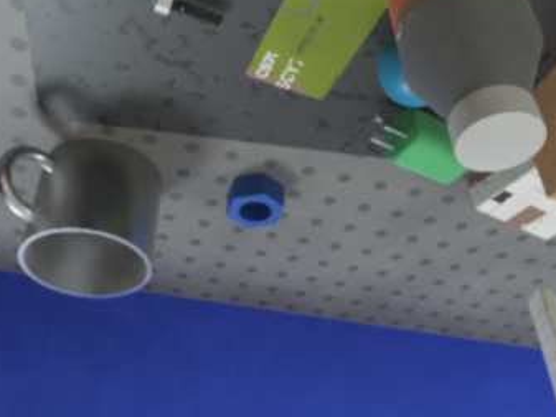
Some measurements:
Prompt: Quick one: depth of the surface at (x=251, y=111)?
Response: 39.6 centimeters

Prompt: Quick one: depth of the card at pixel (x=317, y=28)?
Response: 34.5 centimeters

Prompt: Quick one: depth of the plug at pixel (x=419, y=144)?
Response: 37.8 centimeters

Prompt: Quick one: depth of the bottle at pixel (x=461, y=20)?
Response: 21.9 centimeters

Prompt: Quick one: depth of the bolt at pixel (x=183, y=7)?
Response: 32.0 centimeters

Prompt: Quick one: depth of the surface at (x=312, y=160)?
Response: 43.7 centimeters

